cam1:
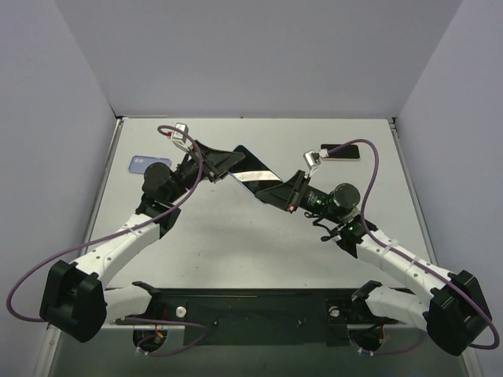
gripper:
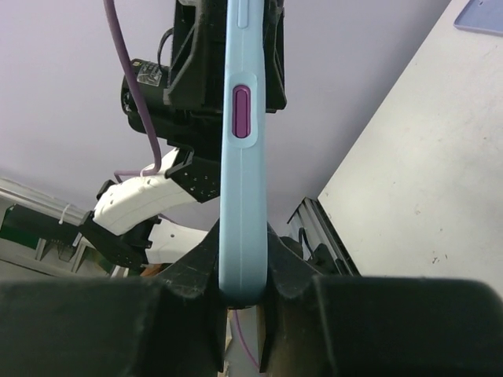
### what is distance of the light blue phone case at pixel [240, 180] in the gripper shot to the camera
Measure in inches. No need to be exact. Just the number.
3

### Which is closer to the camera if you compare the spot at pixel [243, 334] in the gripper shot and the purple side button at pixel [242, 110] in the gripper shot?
purple side button at pixel [242, 110] in the gripper shot

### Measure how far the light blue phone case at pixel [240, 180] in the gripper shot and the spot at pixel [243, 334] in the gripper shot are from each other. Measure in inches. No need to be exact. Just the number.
33

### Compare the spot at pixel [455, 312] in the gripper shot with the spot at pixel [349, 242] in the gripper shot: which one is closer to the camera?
spot at pixel [455, 312] in the gripper shot

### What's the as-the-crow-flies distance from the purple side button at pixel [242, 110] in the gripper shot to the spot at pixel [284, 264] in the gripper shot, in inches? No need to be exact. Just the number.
2

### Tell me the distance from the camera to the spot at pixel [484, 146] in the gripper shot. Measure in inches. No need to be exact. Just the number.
16

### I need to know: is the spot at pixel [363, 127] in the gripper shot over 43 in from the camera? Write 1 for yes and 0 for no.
0

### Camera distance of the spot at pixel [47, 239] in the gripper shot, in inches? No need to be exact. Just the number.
34

